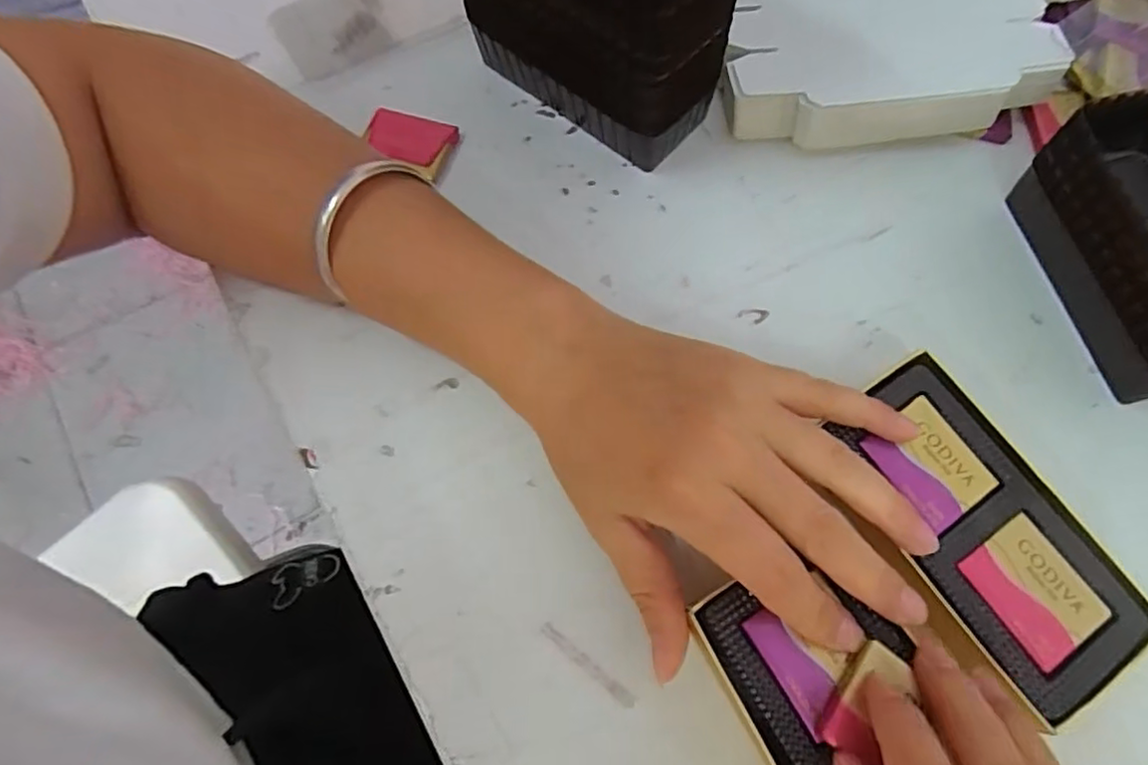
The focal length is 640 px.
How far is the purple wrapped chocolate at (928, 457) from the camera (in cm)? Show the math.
Edges: (901, 412), (979, 502)
True size ≈ 4.1 cm
Apparent size = sqrt((979 - 901)^2 + (502 - 412)^2) = 119 px
Distance from the camera = focal length * true size / apparent size = 640 * 4.1 / 119 = 22.1 cm
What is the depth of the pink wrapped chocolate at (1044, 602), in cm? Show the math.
Edges: (993, 535), (1080, 644)
True size ≈ 4.5 cm
Apparent size = sqrt((1080 - 993)^2 + (644 - 535)^2) = 139 px
Distance from the camera = focal length * true size / apparent size = 640 * 4.5 / 139 = 20.7 cm
